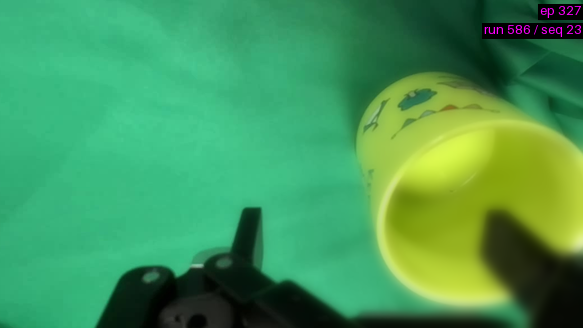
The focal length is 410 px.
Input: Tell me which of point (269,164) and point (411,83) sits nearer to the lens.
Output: point (411,83)
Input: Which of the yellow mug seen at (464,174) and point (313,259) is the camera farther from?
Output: point (313,259)
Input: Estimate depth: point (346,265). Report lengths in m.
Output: approx. 0.288 m
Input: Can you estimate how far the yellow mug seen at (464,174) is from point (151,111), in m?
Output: approx. 0.191 m
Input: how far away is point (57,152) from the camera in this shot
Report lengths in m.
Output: approx. 0.261 m
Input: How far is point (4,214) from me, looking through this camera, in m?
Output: approx. 0.280 m
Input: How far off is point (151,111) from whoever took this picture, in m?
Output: approx. 0.248 m
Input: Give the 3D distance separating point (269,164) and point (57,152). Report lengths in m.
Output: approx. 0.134 m
